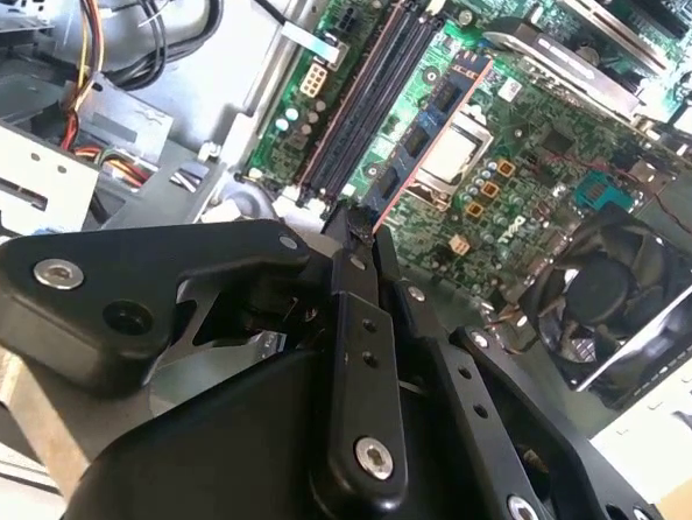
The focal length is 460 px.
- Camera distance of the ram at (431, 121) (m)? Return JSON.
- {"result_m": 0.157}
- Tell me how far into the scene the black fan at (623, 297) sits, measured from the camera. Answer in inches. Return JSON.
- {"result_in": 10.2}
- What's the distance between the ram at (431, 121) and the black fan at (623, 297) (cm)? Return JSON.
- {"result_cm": 17.7}
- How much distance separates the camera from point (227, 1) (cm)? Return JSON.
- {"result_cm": 29.4}
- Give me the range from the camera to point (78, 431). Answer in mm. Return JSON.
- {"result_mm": 61}
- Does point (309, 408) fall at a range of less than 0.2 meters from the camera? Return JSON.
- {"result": true}
